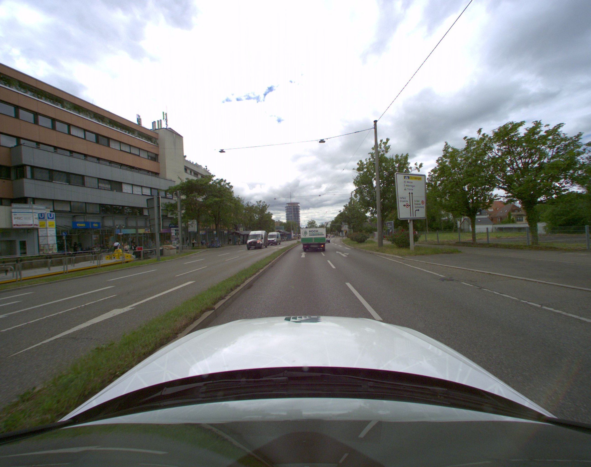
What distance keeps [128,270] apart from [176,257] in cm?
753

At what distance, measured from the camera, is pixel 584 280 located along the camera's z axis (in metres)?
5.71

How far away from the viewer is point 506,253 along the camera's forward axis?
11.1 meters

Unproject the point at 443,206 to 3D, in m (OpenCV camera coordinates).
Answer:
(12.29, -2.13, 18.86)

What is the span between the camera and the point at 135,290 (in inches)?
277

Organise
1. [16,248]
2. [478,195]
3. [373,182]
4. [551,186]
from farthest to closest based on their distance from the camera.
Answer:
[16,248] > [373,182] > [478,195] > [551,186]

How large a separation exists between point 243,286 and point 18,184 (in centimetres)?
3804

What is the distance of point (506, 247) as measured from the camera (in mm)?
13541

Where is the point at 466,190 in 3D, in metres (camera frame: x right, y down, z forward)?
(12.27, -3.03, 16.29)

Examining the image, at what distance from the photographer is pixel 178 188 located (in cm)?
3158

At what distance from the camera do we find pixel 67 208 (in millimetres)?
29689

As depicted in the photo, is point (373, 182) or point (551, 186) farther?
point (373, 182)

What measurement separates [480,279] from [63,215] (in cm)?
4265

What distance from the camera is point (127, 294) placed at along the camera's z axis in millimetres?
6517

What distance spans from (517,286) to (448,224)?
271 feet

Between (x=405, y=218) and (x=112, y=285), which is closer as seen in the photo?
(x=112, y=285)

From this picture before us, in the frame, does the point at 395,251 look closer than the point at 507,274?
No

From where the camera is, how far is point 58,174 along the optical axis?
2897 cm

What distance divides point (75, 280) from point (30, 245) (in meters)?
23.1

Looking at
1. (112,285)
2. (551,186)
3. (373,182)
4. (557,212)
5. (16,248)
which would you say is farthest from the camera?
(557,212)

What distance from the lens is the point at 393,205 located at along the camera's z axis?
18356mm

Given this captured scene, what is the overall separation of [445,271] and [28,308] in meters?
12.8

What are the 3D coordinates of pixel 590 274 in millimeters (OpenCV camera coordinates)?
(8298, 1183, 6312)
